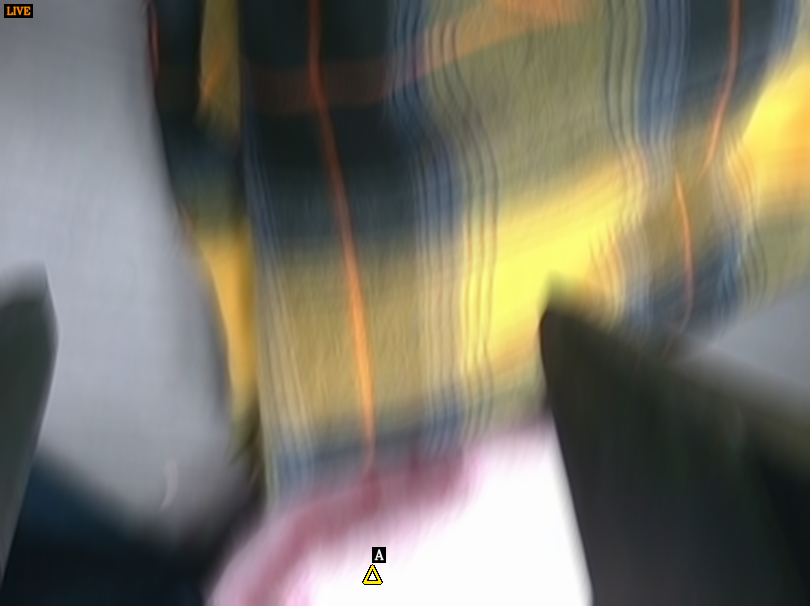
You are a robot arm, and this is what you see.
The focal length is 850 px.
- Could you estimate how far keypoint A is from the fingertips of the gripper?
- 12.2 cm
